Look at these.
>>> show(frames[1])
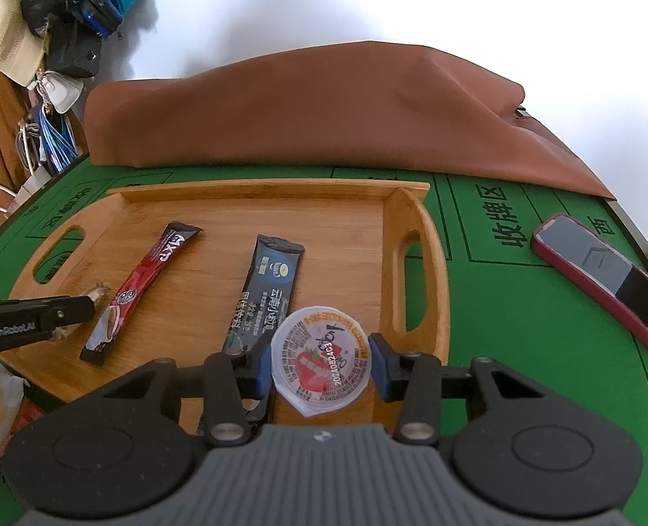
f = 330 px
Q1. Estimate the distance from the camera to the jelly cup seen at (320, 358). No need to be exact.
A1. Approximately 5 inches.

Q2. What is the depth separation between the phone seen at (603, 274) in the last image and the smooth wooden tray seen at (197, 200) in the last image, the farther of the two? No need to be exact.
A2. Something like 5 inches.

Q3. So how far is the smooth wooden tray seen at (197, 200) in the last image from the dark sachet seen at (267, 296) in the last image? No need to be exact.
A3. I'd say 7 inches.

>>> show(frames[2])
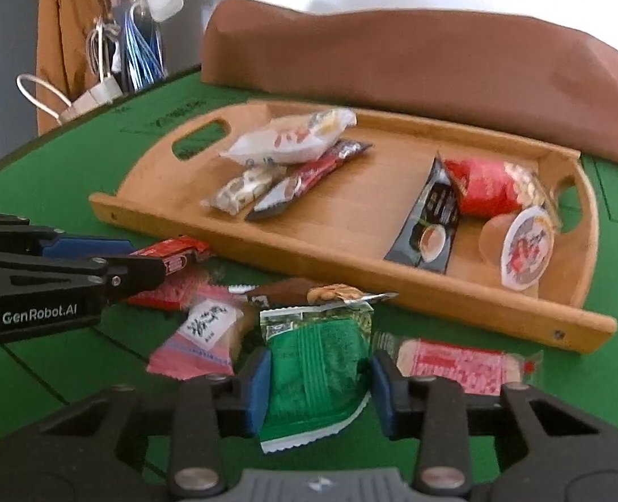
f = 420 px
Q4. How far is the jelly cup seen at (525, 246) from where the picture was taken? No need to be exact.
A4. About 8 inches from the camera.

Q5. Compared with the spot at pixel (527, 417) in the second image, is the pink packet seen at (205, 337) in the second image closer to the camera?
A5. No.

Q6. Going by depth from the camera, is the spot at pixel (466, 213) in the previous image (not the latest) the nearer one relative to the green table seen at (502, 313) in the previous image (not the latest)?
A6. No.

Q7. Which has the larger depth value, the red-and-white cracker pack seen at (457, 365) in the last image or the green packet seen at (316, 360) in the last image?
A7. The red-and-white cracker pack is further away.

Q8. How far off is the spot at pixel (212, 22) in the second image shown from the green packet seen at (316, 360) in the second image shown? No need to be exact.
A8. About 25 inches apart.

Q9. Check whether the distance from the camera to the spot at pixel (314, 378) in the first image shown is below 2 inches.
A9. No.

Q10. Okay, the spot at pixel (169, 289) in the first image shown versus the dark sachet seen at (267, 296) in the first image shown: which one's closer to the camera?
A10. The dark sachet seen at (267, 296) in the first image shown sits closer.

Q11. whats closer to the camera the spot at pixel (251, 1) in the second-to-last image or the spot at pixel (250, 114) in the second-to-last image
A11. Looks like the spot at pixel (250, 114) in the second-to-last image.

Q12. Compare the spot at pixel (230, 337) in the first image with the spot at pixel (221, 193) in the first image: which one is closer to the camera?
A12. The nearer one is the spot at pixel (230, 337) in the first image.

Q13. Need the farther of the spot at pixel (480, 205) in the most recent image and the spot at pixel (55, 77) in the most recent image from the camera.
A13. That would be the spot at pixel (55, 77) in the most recent image.

